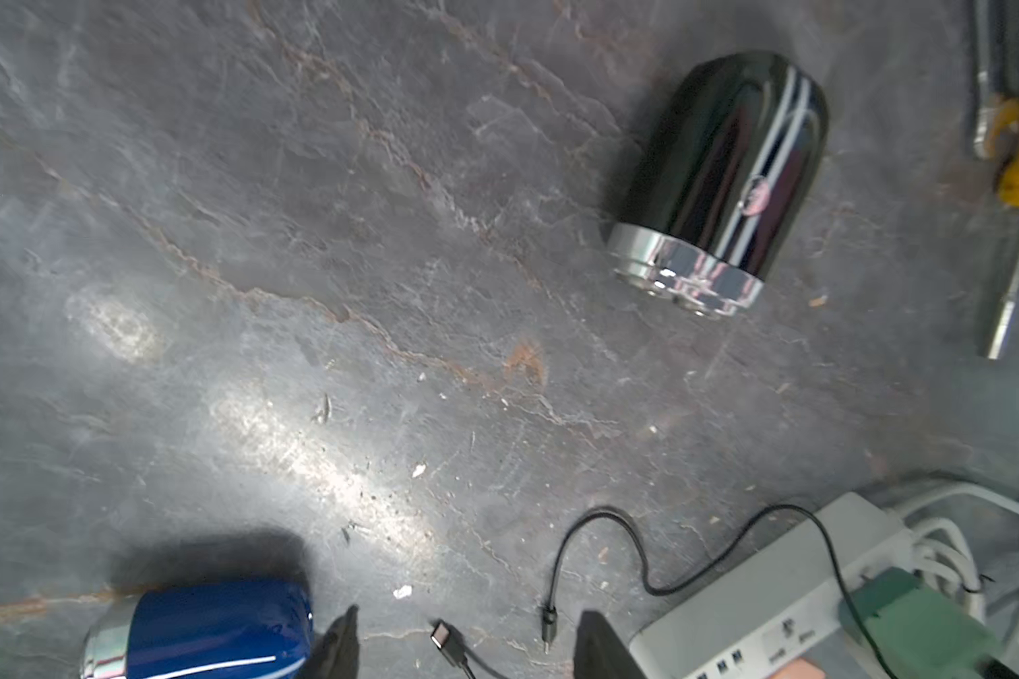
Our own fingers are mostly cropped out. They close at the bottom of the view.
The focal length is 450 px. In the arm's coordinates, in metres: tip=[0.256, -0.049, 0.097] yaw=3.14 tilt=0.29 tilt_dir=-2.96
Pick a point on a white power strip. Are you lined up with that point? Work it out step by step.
White power strip: at (749, 624)
Where the gripper would land: (397, 440)
Error right in the picture ≈ 0.174 m
Error up in the picture ≈ -0.118 m
Picture right, in the arm's axes = (cos(yaw), sin(yaw)) = (cos(3.14), sin(3.14)) = (-1.000, 0.002)
Picture up, in the arm's axes = (-sin(yaw), cos(yaw)) = (-0.002, -1.000)
Move = error right * picture right + error up * picture up = 0.174 * (-1.000, 0.002) + (-0.118) * (-0.002, -1.000) = (-0.174, 0.118) m
Goal = tip + move = (0.256, -0.049) + (-0.174, 0.118) = (0.082, 0.069) m
Distance to move = sqrt((-0.174)^2 + 0.118^2) = 0.210 m
Lined up (within 0.02 m)? 0.210 >= 0.02, so no
